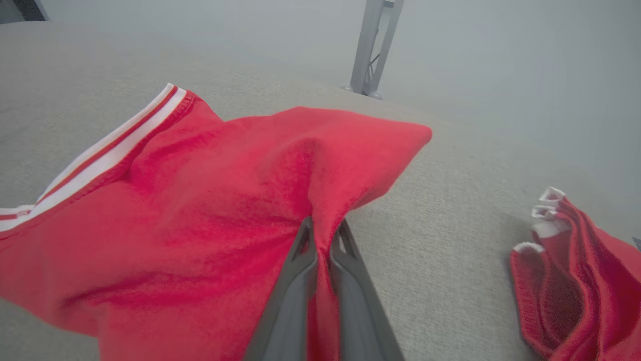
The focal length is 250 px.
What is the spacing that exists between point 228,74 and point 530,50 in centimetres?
56.0

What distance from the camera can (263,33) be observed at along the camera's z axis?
59.8cm

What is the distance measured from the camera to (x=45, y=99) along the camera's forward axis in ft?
0.821

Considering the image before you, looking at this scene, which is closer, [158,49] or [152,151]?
[152,151]

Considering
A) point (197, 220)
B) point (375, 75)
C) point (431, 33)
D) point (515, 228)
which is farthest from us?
point (375, 75)

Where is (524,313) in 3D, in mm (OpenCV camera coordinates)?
(141, 77, 165)

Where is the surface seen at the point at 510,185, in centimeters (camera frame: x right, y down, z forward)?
(20.4, -1.7, 25.9)

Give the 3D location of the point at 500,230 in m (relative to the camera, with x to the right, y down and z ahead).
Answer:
(0.159, 0.025, 0.214)

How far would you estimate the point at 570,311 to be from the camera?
14.7 centimetres

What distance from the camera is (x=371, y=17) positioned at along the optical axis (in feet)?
1.685

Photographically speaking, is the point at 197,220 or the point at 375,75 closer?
the point at 197,220

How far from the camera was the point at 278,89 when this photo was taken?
0.323 m

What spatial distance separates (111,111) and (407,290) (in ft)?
1.050

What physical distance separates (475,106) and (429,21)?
0.213 metres

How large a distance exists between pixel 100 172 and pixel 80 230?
0.150 feet

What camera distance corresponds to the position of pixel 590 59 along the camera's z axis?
43.1cm

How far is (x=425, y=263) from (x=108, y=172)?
23.2cm

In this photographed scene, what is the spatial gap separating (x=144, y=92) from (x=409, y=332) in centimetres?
34.8

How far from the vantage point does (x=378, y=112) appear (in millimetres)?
327

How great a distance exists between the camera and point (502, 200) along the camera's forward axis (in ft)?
0.787

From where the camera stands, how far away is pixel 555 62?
45.5 centimetres

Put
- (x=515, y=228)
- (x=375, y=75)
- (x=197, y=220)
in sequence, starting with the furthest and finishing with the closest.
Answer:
(x=375, y=75)
(x=515, y=228)
(x=197, y=220)

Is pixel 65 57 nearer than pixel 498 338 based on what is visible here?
No
